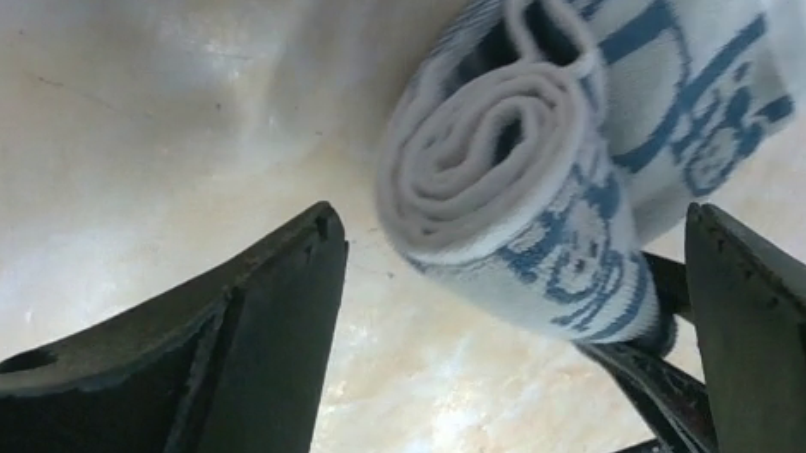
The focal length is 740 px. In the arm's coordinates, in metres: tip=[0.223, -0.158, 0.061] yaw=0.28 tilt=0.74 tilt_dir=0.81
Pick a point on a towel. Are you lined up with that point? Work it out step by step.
Towel: pixel (685, 59)
Where the gripper would land if it went straight down: (513, 223)
Offset right in the picture ≈ 0.092 m
Offset up in the picture ≈ -0.002 m
Picture right, in the arm's axes = (cos(yaw), sin(yaw)) = (cos(0.28), sin(0.28)) = (0.961, 0.276)
Picture up, in the arm's axes = (-sin(yaw), cos(yaw)) = (-0.276, 0.961)
Move = offset right * picture right + offset up * picture up = 0.092 * (0.961, 0.276) + (-0.002) * (-0.276, 0.961) = (0.089, 0.023) m
Target = tip + move = (0.223, -0.158) + (0.089, 0.023) = (0.312, -0.135) m
Length of the move = sqrt(0.089^2 + 0.023^2) = 0.092 m
Lined up (within 0.02 m)? 0.092 >= 0.02, so no
